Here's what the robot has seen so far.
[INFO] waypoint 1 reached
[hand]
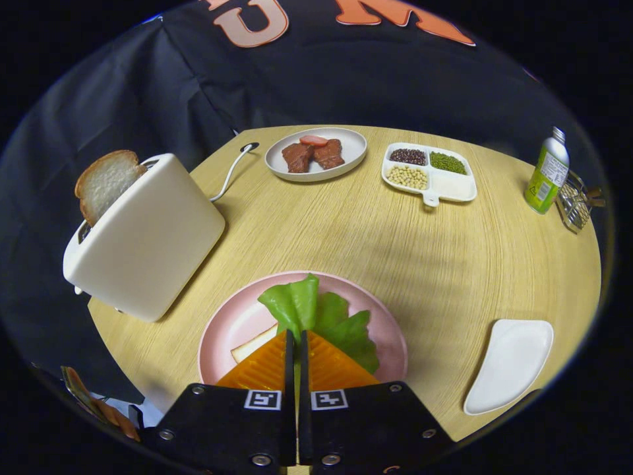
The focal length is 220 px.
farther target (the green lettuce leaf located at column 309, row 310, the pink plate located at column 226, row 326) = pink plate
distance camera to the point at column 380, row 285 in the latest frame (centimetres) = 22.4
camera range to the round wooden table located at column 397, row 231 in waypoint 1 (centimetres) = 26.7
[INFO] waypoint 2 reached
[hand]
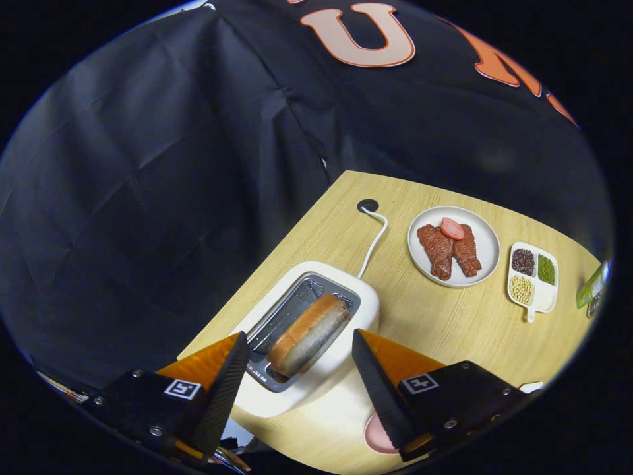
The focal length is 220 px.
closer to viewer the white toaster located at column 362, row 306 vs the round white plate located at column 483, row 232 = white toaster
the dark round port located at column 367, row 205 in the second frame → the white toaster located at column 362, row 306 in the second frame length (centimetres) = 39.6
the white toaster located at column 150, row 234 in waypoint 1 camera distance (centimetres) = 19.4
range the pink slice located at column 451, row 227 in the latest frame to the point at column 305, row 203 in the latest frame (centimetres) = 75.4
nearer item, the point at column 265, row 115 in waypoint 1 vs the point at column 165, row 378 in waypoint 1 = point at column 165, row 378 in waypoint 1
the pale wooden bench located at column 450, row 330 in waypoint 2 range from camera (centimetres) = 28.3
